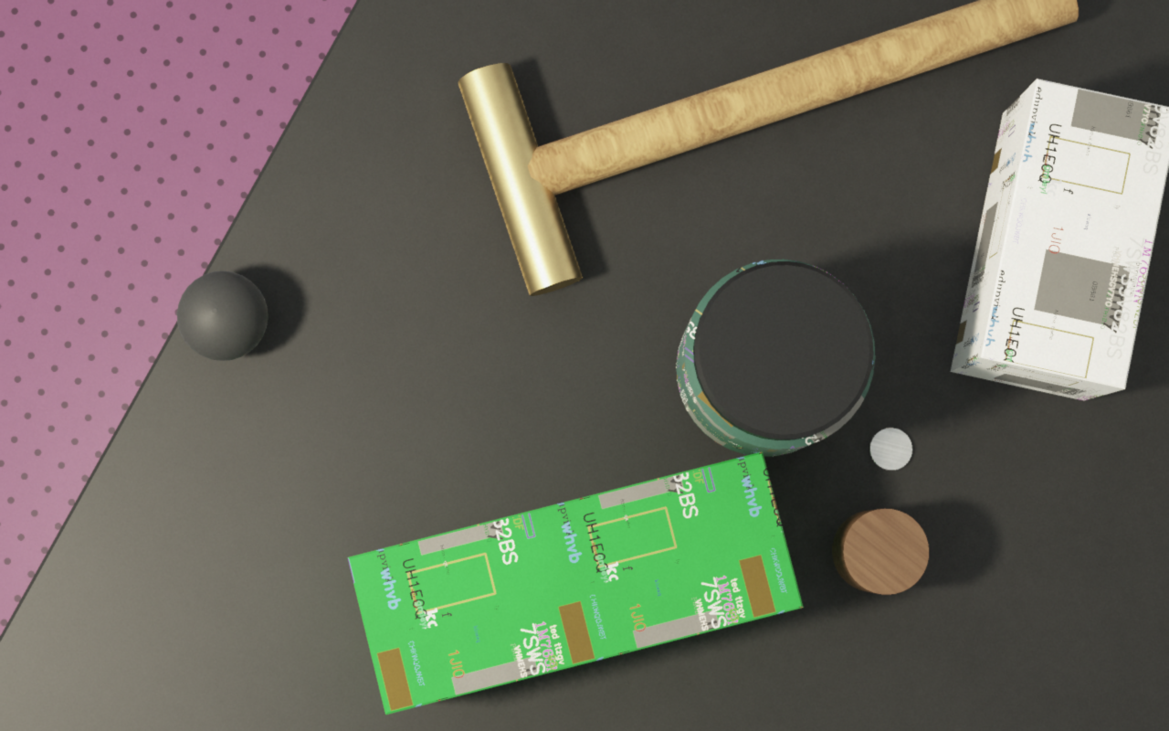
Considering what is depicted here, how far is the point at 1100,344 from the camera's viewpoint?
0.91m

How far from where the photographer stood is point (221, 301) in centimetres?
94.6

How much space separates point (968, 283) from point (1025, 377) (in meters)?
0.06

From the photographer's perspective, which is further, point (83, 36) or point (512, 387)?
point (83, 36)

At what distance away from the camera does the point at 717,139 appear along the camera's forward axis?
0.98 m

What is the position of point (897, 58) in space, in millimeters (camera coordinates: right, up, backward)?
(150, 148, -974)

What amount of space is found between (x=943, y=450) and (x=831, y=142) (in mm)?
161

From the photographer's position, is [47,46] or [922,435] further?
[47,46]

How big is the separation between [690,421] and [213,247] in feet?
3.35

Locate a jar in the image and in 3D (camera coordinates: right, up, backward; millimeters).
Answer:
(775, 358), at (83, 3, -879)

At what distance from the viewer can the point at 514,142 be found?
3.178ft

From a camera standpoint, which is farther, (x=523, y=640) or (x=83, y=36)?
(x=83, y=36)

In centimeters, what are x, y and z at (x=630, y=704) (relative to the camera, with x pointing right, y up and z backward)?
(2.2, -16.2, -97.2)

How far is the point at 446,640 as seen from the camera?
2.968 feet

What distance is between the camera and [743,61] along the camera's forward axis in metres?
1.00

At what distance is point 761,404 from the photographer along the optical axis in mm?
878

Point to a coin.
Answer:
(890,449)

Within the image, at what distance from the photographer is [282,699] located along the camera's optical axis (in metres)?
0.97

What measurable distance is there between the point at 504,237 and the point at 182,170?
997mm
